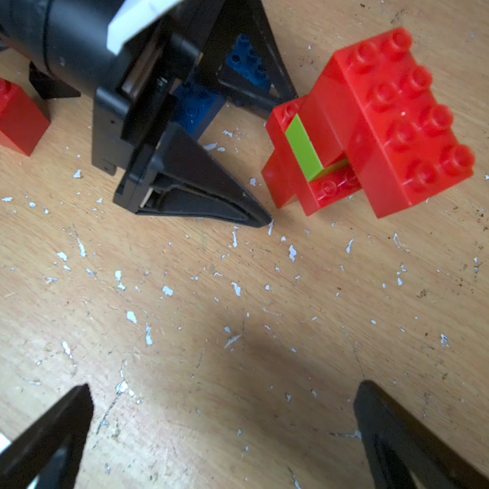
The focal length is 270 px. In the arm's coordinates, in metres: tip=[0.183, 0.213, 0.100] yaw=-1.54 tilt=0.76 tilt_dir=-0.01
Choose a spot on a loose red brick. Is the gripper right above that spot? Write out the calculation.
Loose red brick: pixel (1, 110)
Going straight down, the gripper lands at: (211, 366)
Error right in the picture ≈ -0.145 m
Error up in the picture ≈ 0.151 m
Picture right, in the arm's axes = (cos(yaw), sin(yaw)) = (cos(-1.54), sin(-1.54)) = (0.031, -1.000)
Picture up, in the arm's axes = (-sin(yaw), cos(yaw)) = (1.000, 0.031)
Move = error right * picture right + error up * picture up = -0.145 * (0.031, -1.000) + 0.151 * (1.000, 0.031) = (0.147, 0.150) m
New position = tip + move = (0.183, 0.213) + (0.147, 0.150) = (0.330, 0.363) m
Distance to move = sqrt(0.147^2 + 0.150^2) = 0.210 m
Lined up (within 0.02 m)? 0.210 >= 0.02, so no
